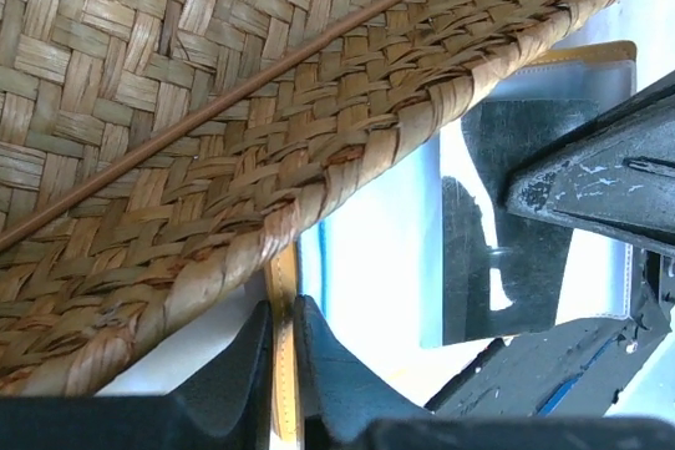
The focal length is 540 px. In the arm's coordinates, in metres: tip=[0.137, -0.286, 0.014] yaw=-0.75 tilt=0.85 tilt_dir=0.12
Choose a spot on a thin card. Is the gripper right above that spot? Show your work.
Thin card: pixel (496, 252)
Going straight down, the gripper lands at: (280, 307)
Error right in the picture ≈ 0.084 m
Error up in the picture ≈ 0.004 m
Picture right, in the arm's axes = (cos(yaw), sin(yaw)) = (cos(-0.75), sin(-0.75)) = (0.732, -0.682)
Picture up, in the arm's axes = (-sin(yaw), cos(yaw)) = (0.682, 0.732)
Move = error right × picture right + error up × picture up = 0.084 × (0.732, -0.682) + 0.004 × (0.682, 0.732) = (0.064, -0.054) m
Target = tip + move = (0.137, -0.286) + (0.064, -0.054) = (0.201, -0.340) m
Distance to move = √(0.064² + (-0.054)²) = 0.084 m
Lined up (within 0.02 m)? 0.084 ≥ 0.02, so no
